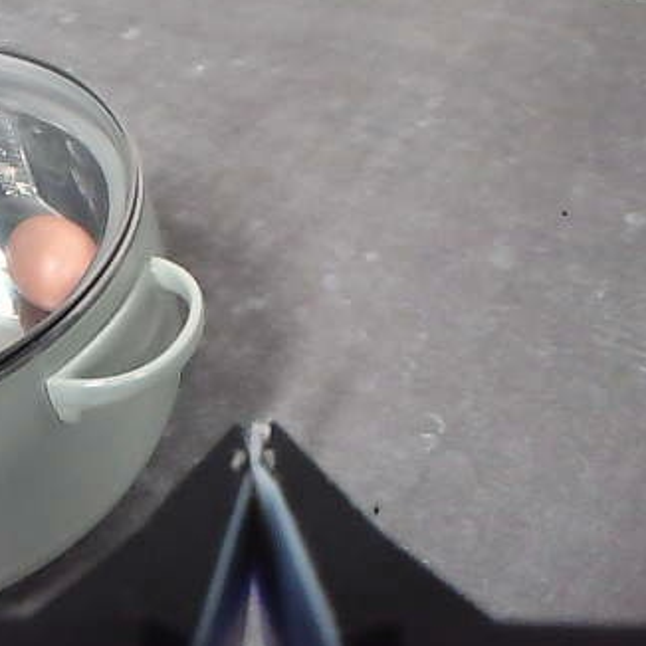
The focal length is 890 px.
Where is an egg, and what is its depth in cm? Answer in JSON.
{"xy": [52, 248], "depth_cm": 42.6}
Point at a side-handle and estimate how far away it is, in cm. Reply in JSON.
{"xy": [74, 395], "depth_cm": 31.6}
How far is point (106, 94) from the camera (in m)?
0.662
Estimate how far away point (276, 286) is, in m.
0.509
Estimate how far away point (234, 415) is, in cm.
44.8
